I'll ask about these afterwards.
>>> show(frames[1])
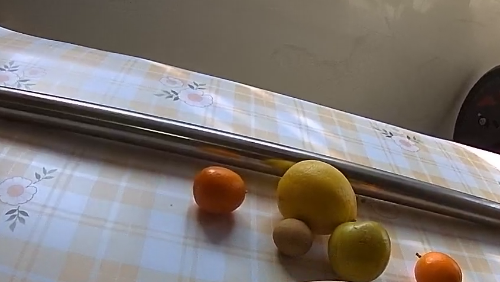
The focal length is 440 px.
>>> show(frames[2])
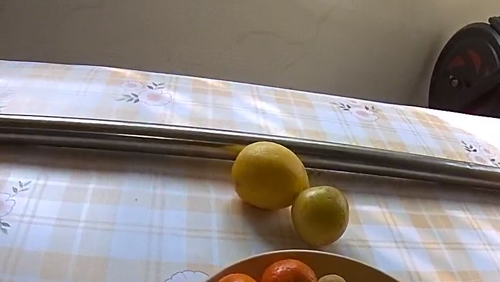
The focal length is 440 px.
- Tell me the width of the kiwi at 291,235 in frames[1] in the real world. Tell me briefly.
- The breadth of the kiwi at 291,235 in frames[1] is about 3.0cm.
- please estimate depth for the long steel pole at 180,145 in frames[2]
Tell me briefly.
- The distance between the lens and the long steel pole at 180,145 in frames[2] is 39.3cm.
